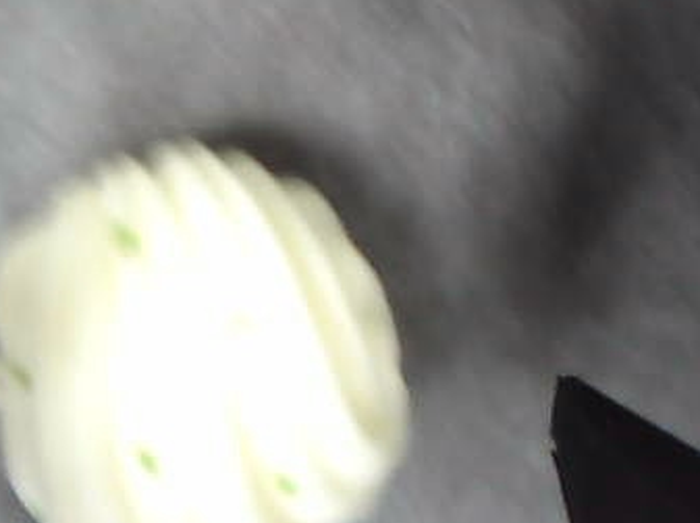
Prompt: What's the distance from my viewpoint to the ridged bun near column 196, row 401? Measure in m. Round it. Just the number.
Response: 0.11

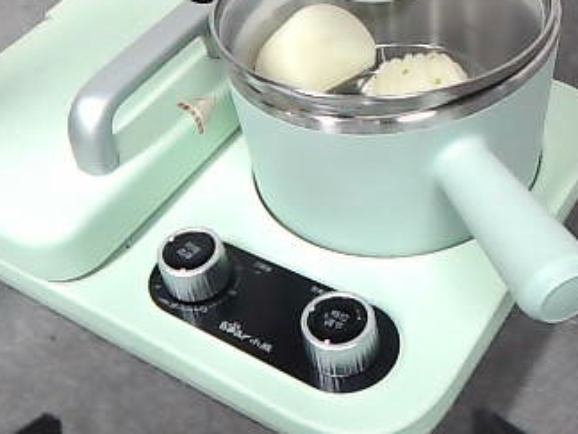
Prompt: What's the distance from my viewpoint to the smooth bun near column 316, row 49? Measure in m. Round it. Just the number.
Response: 0.40

